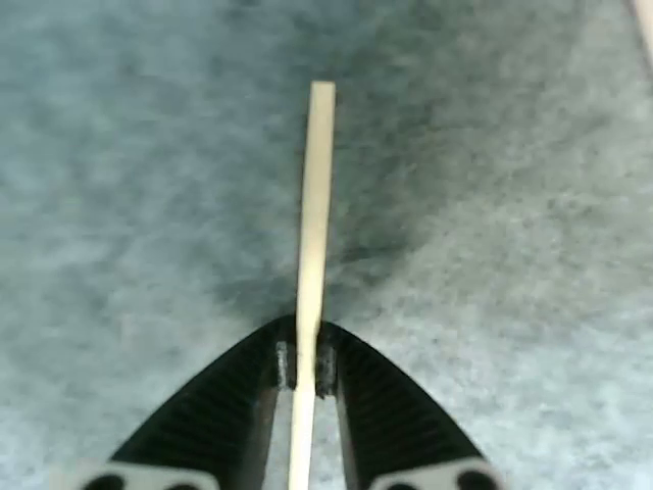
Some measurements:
the pale wooden chopstick at column 317, row 183 camera depth (meters) = 0.102
pixel column 563, row 96 camera depth (meters) = 0.094
pixel column 534, row 48 camera depth (meters) = 0.090
pixel column 427, row 322 camera depth (meters) = 0.121
pixel column 280, row 185 camera depth (meters) = 0.105
pixel column 115, row 291 camera depth (meters) = 0.118
sensor-to-pixel column 511, row 117 distance (meters) = 0.097
range to pixel column 58, row 286 (meters) = 0.118
